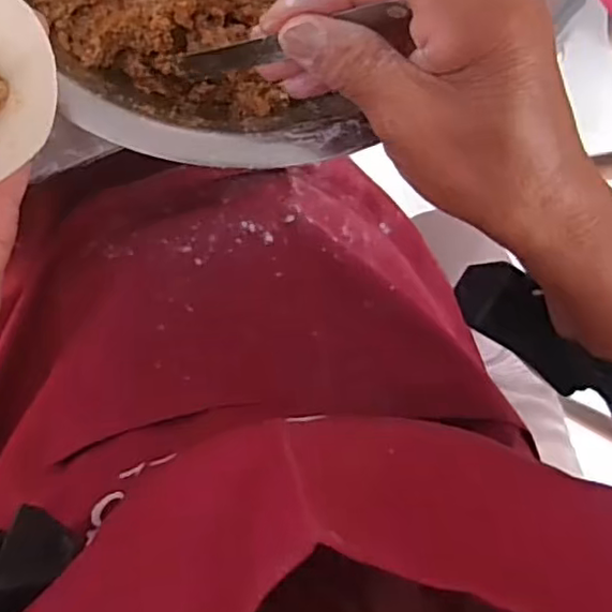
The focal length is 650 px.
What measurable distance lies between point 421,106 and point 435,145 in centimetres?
1.3

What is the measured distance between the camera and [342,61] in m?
0.213

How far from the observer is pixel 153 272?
0.363 metres

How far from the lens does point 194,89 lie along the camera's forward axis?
0.301 meters

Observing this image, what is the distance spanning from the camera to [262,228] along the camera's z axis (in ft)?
1.256

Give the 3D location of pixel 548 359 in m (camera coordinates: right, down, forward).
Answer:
(0.098, 0.017, 0.303)

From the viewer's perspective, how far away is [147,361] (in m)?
0.345

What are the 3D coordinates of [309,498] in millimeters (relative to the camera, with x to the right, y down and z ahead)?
(-1, 45, 178)

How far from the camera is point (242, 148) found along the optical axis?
0.853 ft

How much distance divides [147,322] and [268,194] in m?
0.108

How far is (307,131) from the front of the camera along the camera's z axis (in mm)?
264

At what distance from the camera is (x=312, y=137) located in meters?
0.264

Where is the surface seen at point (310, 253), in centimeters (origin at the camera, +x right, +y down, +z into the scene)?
(0.0, -3.5, 38.4)

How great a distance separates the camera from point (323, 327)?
37.4 centimetres

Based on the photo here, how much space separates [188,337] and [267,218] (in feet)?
0.281
